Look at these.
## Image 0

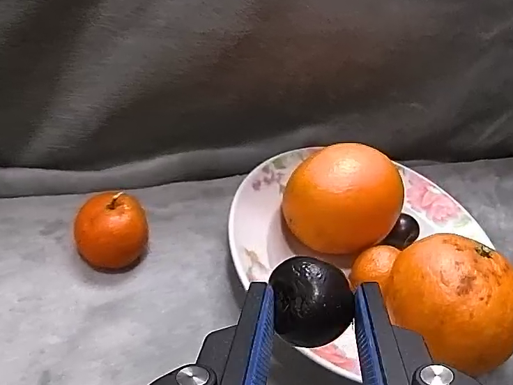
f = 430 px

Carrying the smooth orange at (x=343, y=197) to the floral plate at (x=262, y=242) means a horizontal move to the left in the frame.
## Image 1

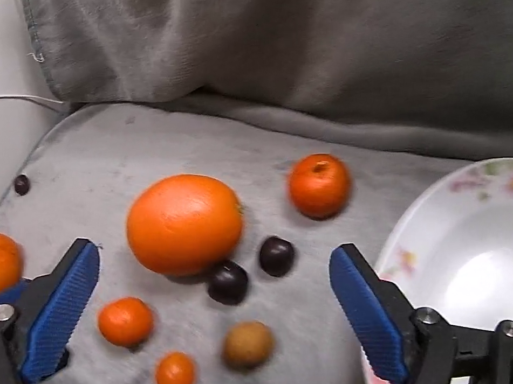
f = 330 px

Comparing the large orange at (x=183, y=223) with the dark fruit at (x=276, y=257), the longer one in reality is the large orange.
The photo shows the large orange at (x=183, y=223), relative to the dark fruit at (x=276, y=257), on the left.
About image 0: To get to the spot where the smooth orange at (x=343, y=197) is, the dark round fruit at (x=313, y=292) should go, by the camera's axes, 0.016 m right, 0.023 m up and 0.111 m forward.
